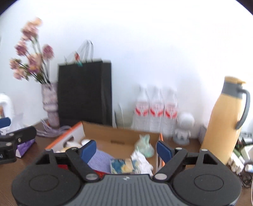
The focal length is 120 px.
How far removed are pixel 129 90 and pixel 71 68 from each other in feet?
0.92

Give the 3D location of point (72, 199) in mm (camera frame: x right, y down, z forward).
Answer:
(-24, 37, 37)

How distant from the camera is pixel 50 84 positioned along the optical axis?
1.593ft

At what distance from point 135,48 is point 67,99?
383 mm

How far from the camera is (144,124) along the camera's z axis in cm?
50.3

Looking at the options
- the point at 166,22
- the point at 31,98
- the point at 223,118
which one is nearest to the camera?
the point at 223,118

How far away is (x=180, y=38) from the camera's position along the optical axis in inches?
15.76

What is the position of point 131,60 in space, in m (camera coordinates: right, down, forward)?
(0.018, -0.237, 0.481)

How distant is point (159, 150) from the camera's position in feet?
0.41

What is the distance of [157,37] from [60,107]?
1.821ft

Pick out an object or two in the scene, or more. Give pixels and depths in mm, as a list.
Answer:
- blue-yellow packet [121, 165]: 306 mm

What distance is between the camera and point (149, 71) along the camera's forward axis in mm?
481

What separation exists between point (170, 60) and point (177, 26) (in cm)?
17.9

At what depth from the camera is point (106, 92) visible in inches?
18.63

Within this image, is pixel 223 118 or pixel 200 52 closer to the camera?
pixel 223 118

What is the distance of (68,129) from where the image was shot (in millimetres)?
501

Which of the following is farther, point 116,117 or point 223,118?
point 116,117

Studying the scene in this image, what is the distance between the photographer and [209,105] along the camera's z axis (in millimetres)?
461
